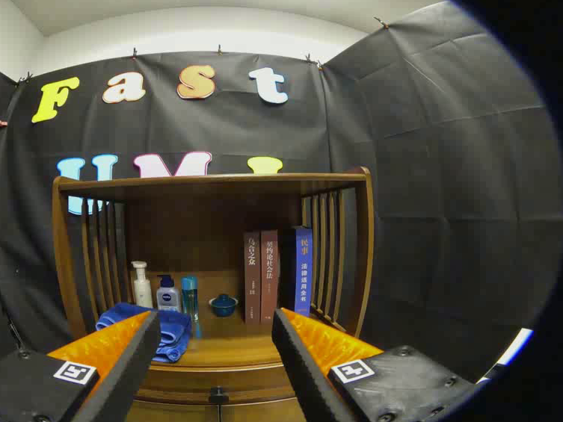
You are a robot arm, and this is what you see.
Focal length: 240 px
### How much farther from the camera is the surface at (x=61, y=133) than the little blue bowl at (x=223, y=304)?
That's about 23.5 centimetres.

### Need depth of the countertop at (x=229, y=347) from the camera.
I'd say 42.2 centimetres.

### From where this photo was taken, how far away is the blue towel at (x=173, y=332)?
It's roughly 37.7 centimetres from the lens.

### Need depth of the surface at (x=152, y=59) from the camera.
98.9 centimetres.

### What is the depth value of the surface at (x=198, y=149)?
Around 104.4 centimetres.

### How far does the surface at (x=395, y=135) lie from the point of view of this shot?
Close to 98.2 centimetres.

